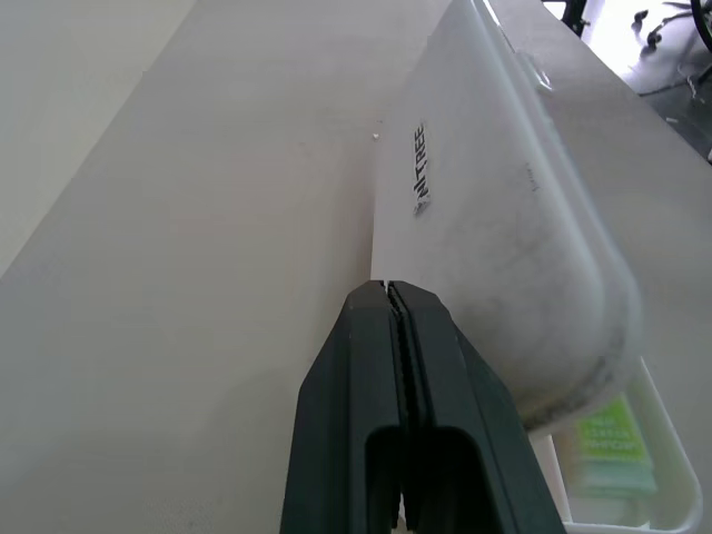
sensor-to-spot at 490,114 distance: 12 cm.
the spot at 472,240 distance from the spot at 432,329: 4 cm.
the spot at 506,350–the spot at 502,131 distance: 6 cm.
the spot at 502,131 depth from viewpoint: 11 cm.
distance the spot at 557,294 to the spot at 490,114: 6 cm.
